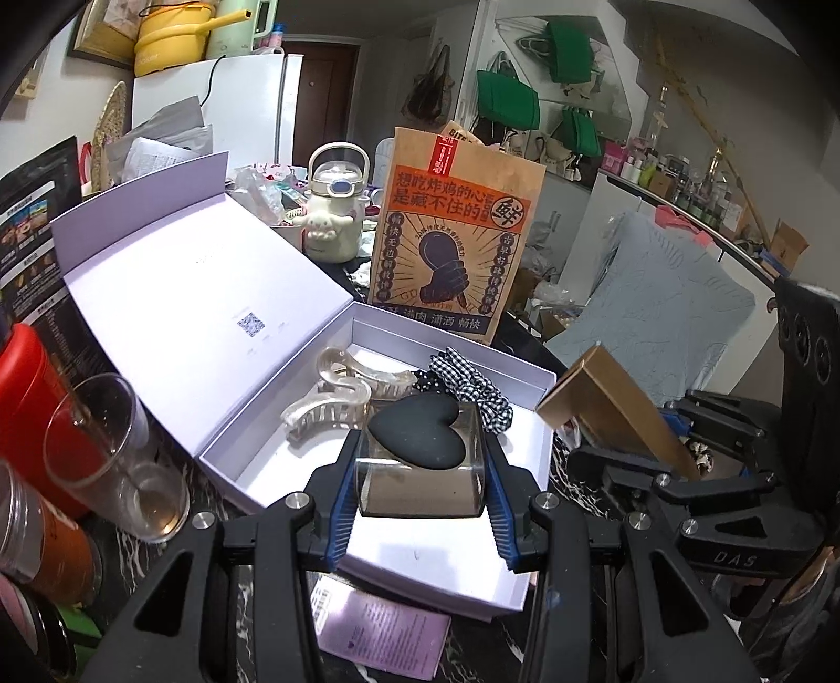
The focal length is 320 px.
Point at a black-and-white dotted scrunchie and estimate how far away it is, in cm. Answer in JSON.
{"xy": [465, 382], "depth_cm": 27.9}
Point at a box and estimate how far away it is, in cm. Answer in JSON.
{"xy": [164, 278], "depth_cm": 20.9}
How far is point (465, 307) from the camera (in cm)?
35.1
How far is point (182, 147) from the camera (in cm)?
32.8
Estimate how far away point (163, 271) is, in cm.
21.1
